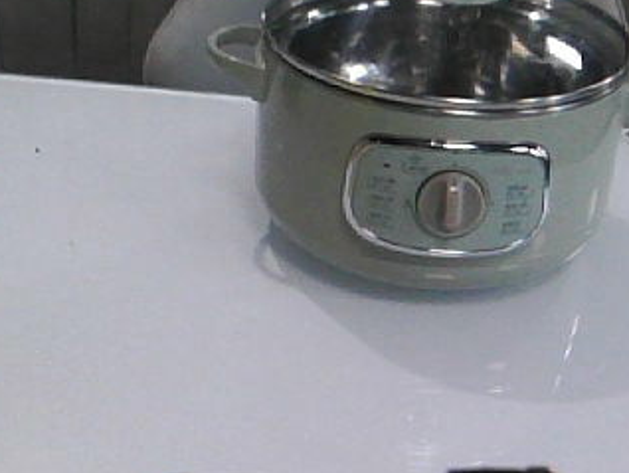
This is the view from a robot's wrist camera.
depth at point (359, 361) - 57.0 cm.
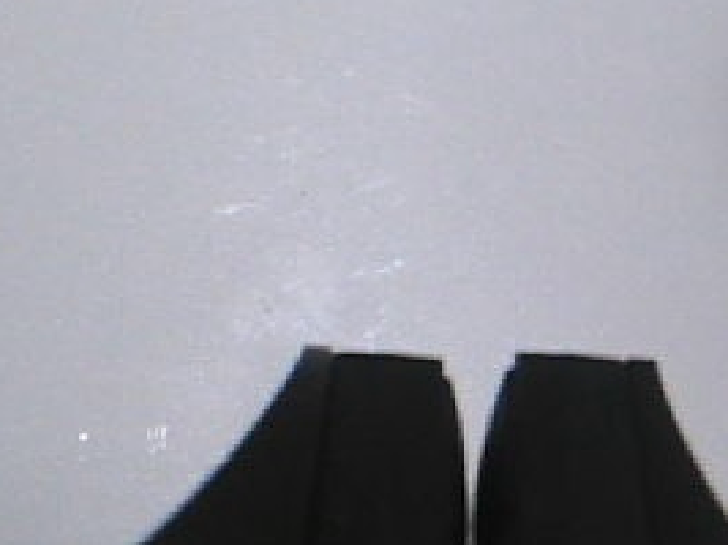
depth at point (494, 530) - 9.3 cm.
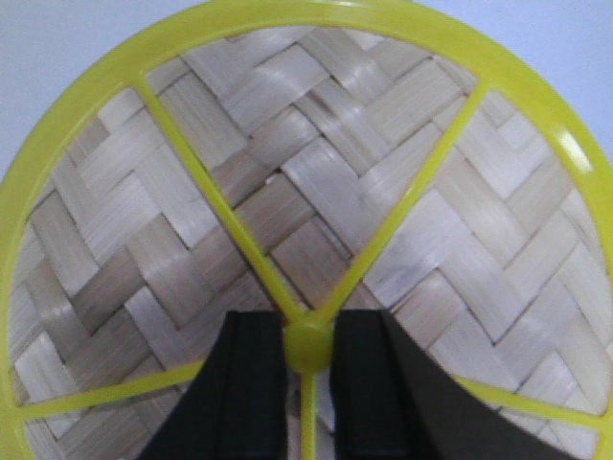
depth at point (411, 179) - 12.9 cm.
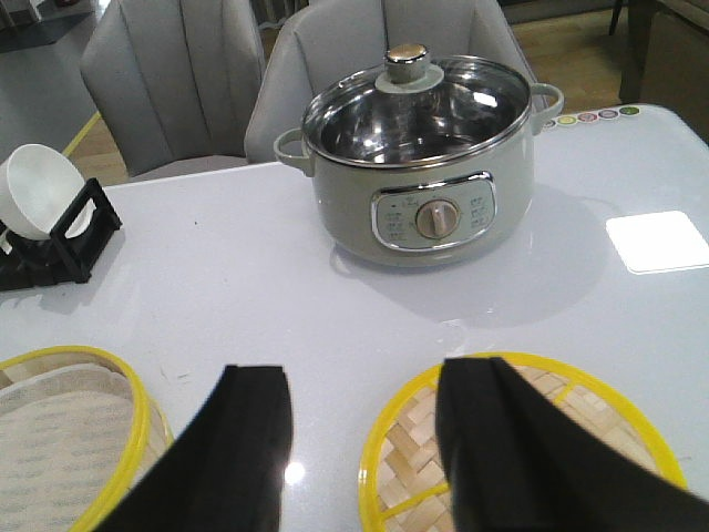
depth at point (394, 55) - 53.9 cm.
